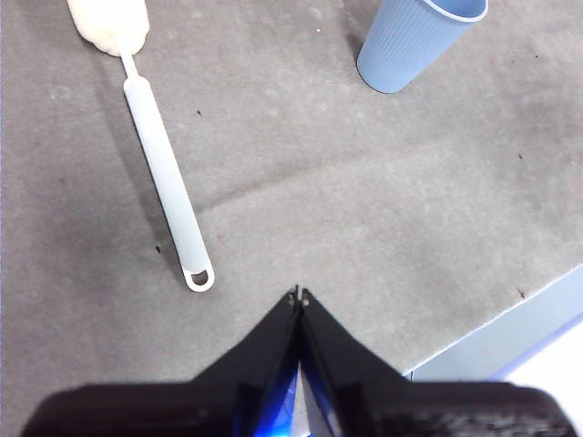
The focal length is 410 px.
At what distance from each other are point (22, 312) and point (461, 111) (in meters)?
0.43

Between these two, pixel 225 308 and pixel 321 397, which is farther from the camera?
pixel 225 308

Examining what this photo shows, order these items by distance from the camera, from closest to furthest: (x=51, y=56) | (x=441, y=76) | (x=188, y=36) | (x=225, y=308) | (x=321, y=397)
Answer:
(x=321, y=397) < (x=225, y=308) < (x=51, y=56) < (x=188, y=36) < (x=441, y=76)

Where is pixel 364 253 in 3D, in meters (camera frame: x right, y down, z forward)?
(0.055, 0.028, 0.342)

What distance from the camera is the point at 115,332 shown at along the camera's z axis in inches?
10.15

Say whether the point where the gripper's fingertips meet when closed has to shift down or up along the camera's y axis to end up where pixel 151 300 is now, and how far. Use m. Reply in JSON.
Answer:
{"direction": "down", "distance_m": 0.027}

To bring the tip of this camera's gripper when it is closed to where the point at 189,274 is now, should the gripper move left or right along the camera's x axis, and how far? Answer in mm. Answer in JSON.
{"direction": "left", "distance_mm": 74}

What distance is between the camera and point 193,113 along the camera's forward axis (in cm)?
33.8

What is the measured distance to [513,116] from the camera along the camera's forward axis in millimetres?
479

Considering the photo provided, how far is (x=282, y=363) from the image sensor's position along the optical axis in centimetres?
9.6

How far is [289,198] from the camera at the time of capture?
337 millimetres

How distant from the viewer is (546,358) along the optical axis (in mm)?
362

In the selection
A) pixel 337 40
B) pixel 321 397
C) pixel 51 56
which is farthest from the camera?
pixel 337 40

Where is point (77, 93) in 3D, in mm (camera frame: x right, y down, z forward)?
(-165, -94, 311)

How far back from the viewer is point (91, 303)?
259 mm

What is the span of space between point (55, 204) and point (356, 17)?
35.5 centimetres

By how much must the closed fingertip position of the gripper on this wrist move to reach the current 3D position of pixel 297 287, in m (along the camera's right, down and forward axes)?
(-0.001, 0.023, 0.172)

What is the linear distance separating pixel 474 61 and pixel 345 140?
0.23 metres

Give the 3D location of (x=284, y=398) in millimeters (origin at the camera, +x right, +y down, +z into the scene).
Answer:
(-3, 45, 104)

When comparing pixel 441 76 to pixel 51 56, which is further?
pixel 441 76

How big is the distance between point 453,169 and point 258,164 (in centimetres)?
20.1

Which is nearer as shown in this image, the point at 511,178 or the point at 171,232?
the point at 171,232

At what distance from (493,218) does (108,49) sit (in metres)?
0.37

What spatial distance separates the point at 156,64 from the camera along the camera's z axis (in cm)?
34.4

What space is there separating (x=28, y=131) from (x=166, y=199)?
10.6cm

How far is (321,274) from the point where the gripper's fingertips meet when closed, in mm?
190

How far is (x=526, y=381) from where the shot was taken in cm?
34.3
